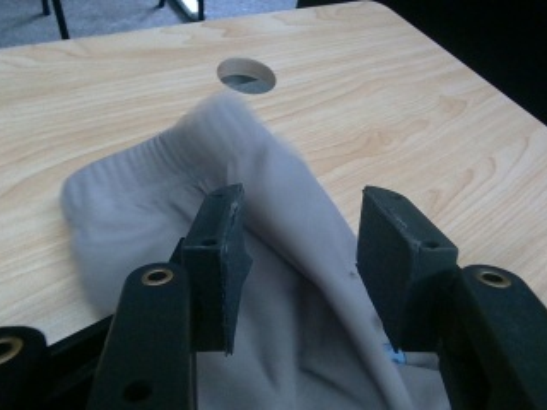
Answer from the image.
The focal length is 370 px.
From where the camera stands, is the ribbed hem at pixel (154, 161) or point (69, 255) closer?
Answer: point (69, 255)
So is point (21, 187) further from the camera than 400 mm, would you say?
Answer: nope
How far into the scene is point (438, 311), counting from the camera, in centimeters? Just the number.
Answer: 7.4
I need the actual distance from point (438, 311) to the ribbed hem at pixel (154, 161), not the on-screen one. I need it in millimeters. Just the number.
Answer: 195
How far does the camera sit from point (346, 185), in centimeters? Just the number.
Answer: 26.0
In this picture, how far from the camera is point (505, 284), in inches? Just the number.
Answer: 2.6
